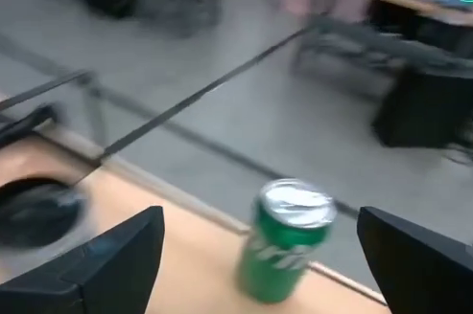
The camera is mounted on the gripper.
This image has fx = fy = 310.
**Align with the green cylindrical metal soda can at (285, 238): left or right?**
Right

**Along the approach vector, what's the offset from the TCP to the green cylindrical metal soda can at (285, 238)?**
11.4 cm

